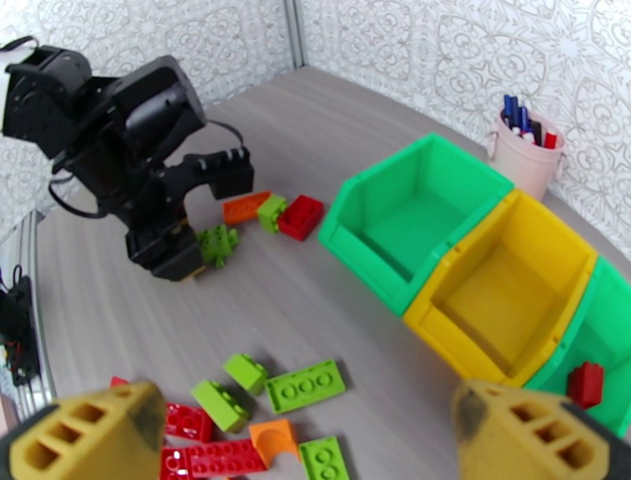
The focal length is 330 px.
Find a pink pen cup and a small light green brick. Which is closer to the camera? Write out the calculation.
Pink pen cup: pixel (528, 163), depth ≈ 29.3 cm
Small light green brick: pixel (272, 211), depth ≈ 36.9 cm
Depths: 29.3 < 36.9
Closer to the camera: pink pen cup
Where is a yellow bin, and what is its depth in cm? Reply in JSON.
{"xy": [442, 331], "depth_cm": 24.9}
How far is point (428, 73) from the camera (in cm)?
48.9
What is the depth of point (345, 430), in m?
0.246
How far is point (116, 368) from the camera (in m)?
0.295
